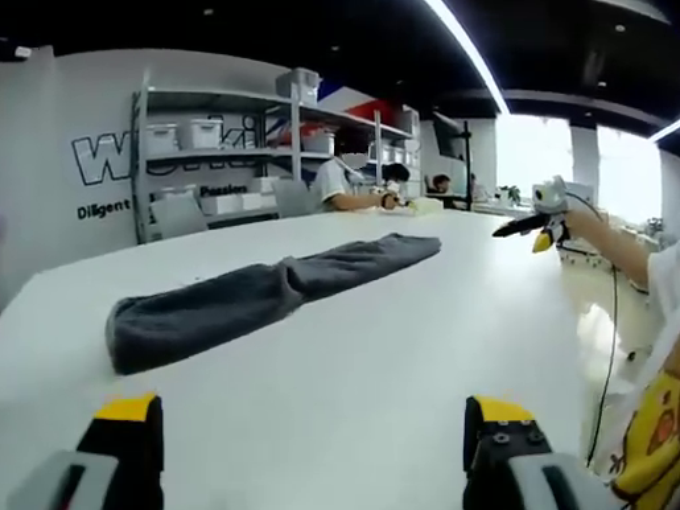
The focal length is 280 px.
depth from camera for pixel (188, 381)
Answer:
roughly 21.2 centimetres
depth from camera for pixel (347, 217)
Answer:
roughly 134.7 centimetres
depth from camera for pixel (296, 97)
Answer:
roughly 256.2 centimetres
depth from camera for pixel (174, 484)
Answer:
roughly 10.7 centimetres
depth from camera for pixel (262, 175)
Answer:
roughly 318.7 centimetres
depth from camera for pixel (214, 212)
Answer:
roughly 226.3 centimetres
